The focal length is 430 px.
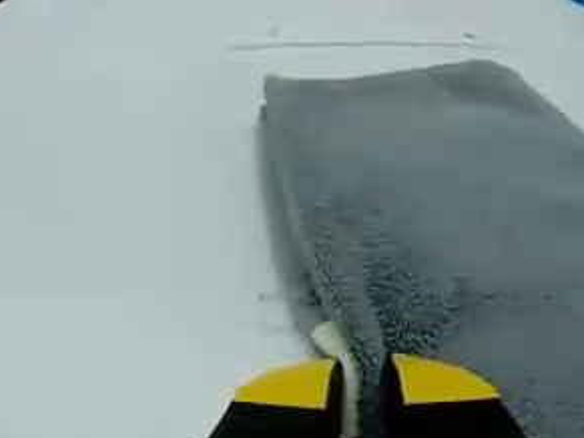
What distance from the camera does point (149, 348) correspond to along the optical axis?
140 mm

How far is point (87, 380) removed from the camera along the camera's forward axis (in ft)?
0.422

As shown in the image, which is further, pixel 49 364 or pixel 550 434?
pixel 49 364

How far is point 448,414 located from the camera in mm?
78

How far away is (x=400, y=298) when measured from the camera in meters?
0.133

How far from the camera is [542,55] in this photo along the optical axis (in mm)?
362

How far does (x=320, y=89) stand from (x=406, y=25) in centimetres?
24.4

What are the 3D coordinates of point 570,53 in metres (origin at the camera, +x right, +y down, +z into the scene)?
(0.311, -0.185, 0.379)

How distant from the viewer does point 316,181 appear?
0.172 m

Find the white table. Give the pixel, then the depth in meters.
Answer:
[55, 201], 0.196 meters

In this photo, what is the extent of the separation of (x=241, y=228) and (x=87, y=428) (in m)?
0.105

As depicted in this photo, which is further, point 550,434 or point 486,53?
point 486,53

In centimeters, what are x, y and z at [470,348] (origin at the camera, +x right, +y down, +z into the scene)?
(5.3, 4.1, 11.9)

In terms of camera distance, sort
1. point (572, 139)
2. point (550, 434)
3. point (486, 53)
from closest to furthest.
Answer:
point (550, 434) < point (572, 139) < point (486, 53)

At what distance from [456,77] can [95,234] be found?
22.1 cm

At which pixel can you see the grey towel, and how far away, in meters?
(536, 282), 0.132 meters

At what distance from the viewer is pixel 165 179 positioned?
20.9 cm

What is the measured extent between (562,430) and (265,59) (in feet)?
1.027

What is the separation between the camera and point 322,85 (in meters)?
0.230
